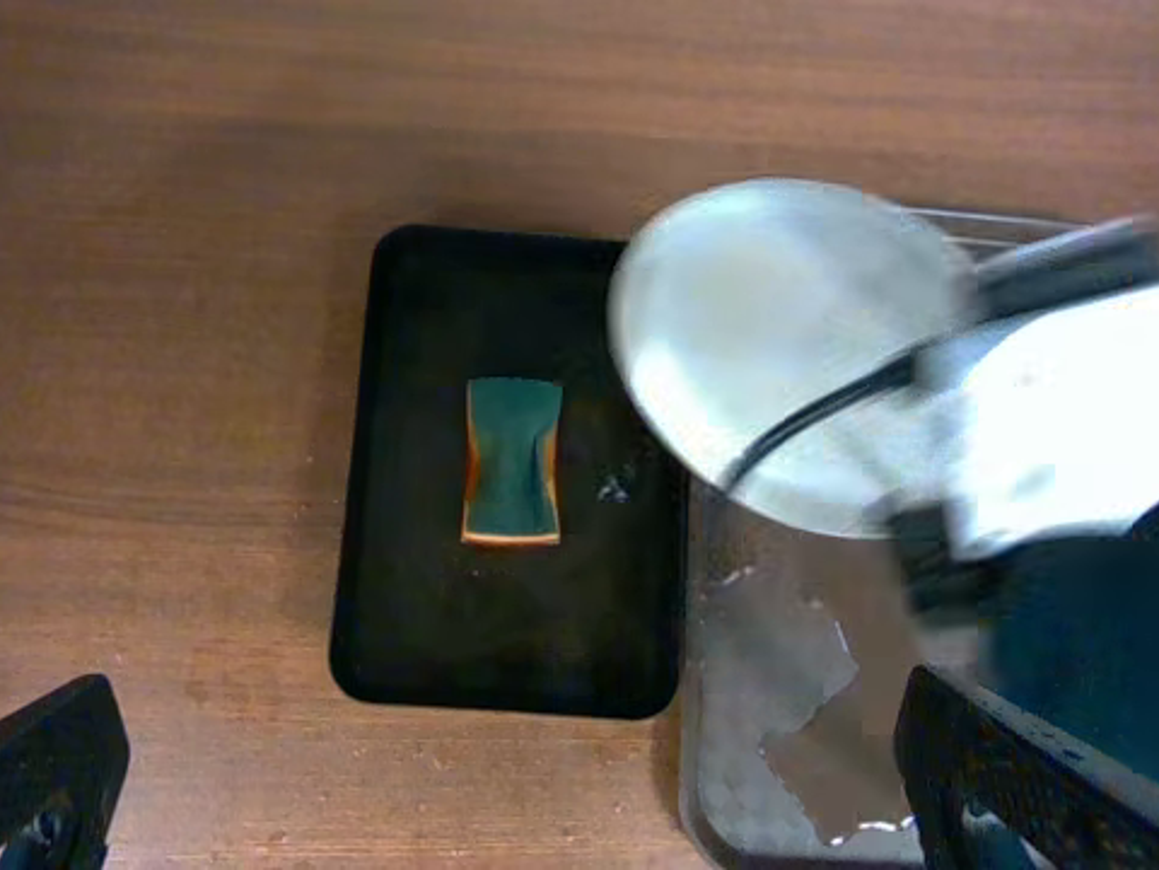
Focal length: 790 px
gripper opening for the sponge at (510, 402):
4.9 cm
